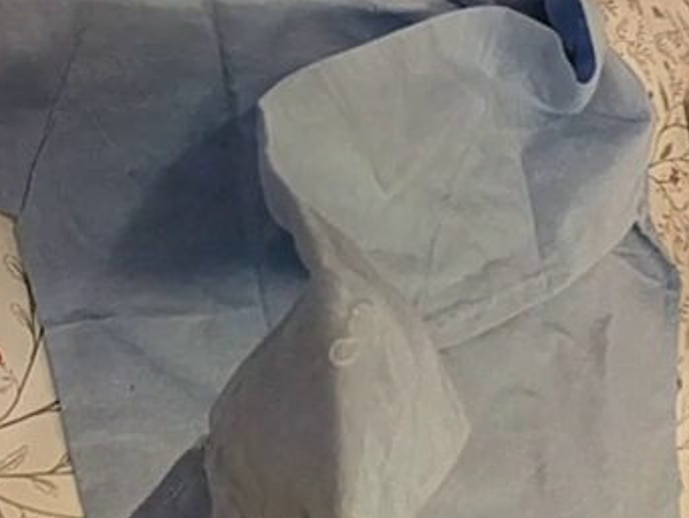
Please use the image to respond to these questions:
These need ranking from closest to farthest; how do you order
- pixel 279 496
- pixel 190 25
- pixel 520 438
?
pixel 279 496 → pixel 190 25 → pixel 520 438

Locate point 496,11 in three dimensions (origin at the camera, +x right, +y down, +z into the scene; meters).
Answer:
(0.082, -0.130, 0.342)

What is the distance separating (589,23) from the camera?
1.180ft

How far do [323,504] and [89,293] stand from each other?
0.578 ft

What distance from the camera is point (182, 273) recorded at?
268mm

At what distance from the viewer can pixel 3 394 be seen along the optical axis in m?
0.225

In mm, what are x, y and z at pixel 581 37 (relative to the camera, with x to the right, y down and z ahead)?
(136, -124, 363)

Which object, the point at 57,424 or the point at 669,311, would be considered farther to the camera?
the point at 669,311

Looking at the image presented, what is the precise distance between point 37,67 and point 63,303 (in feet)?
0.294

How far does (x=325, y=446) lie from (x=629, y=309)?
1.297 feet

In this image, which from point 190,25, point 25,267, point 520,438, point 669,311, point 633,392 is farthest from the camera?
point 669,311

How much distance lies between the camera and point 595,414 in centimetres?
41.8

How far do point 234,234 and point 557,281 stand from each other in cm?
20.7

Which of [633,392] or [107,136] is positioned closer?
[107,136]

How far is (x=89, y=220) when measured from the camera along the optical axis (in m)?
0.247

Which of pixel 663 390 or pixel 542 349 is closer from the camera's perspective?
pixel 542 349

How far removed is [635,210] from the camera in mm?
421

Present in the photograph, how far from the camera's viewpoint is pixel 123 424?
0.819ft

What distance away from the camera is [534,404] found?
38.2cm

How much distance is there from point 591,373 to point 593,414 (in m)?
0.027

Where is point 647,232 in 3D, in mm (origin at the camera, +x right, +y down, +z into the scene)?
(219, -16, 463)

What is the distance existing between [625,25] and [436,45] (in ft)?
0.828

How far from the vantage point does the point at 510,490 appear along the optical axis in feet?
1.206
